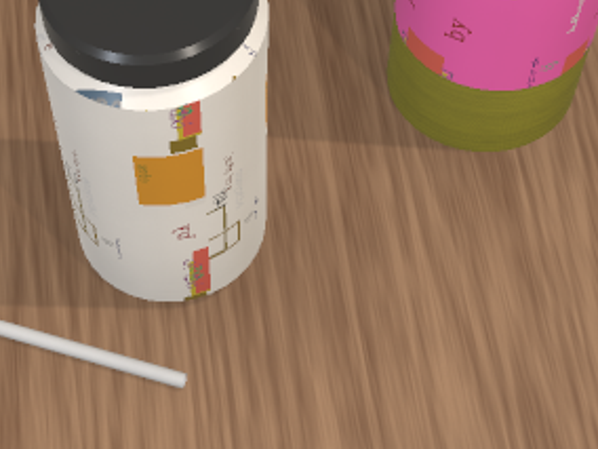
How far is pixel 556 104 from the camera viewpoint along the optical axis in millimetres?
565

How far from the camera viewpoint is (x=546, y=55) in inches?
20.81

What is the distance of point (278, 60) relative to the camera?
59.8 centimetres

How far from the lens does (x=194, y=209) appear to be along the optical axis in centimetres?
47.9

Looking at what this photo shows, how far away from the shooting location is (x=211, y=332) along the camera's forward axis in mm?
530

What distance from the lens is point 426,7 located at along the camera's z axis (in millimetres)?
524
